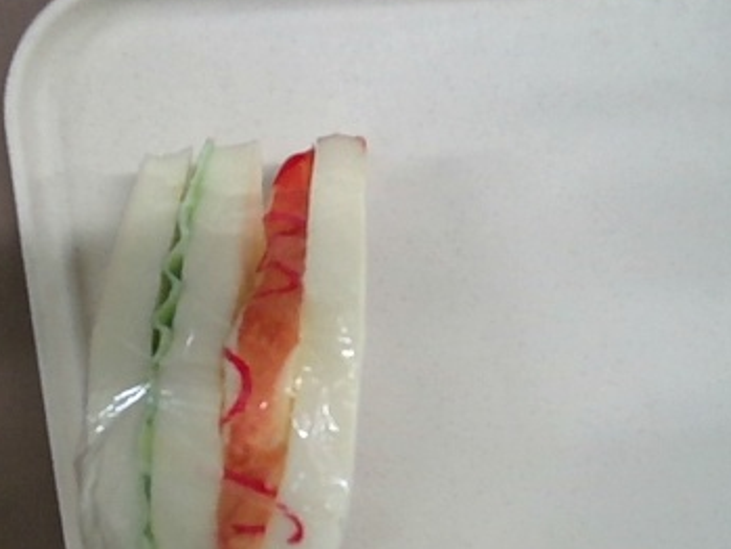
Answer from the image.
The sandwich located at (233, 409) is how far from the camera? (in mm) 126
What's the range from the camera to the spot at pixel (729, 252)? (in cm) 23.4
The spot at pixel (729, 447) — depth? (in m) 0.243
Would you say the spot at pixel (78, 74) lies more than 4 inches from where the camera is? yes
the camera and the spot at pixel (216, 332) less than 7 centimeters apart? no
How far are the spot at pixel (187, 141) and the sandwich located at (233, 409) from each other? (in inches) 4.0
